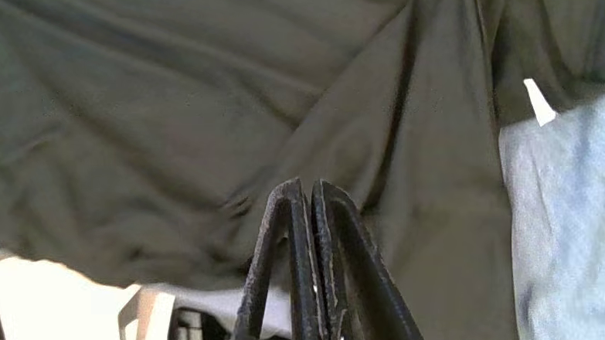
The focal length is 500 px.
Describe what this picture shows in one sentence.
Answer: A dark gripper is positioned over a rumpled, dark olive-grey piece of fabric, with light blue denim-like cloth and a small white tag at the right.
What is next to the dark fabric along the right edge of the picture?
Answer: Light blue denim-like cloth
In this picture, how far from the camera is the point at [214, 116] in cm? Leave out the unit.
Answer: 37.5
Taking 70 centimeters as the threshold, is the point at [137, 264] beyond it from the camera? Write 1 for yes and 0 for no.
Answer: 0
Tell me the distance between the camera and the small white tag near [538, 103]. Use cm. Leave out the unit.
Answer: 29.7
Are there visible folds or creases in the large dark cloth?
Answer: Yes, several folds
